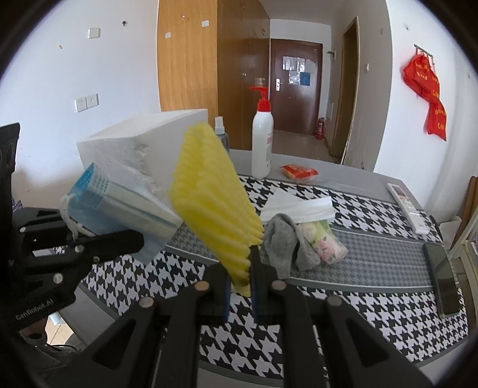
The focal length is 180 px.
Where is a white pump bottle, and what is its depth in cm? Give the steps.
Pixel: (263, 143)
Edges: (251, 132), (273, 132)
Apparent size = 273 - 251 = 22 px
Actual size ≈ 4.4 cm
Distance = focal length · actual size / apparent size = 180 · 4.4 / 22 = 36.0 cm
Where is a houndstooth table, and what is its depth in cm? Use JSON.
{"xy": [373, 298], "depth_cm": 16.6}
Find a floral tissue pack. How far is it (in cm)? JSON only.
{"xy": [323, 242], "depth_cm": 21.8}
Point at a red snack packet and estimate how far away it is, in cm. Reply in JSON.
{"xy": [299, 172], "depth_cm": 38.9}
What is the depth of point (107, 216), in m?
0.095
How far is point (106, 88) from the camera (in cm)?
81.5
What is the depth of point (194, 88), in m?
1.245
